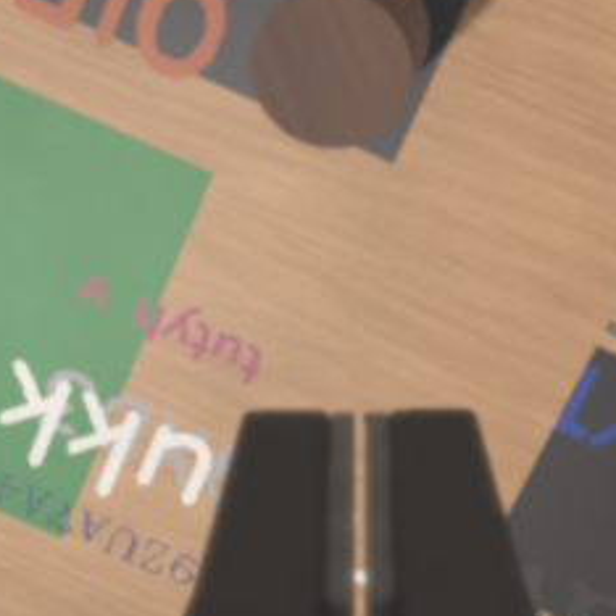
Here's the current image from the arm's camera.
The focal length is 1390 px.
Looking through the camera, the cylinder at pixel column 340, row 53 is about 183 millimeters away.
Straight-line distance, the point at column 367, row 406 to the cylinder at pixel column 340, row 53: 71 millimeters.
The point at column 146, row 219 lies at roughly 227 millimeters from the camera.
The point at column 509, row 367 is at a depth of 226 millimeters.
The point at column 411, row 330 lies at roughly 227 millimeters from the camera.
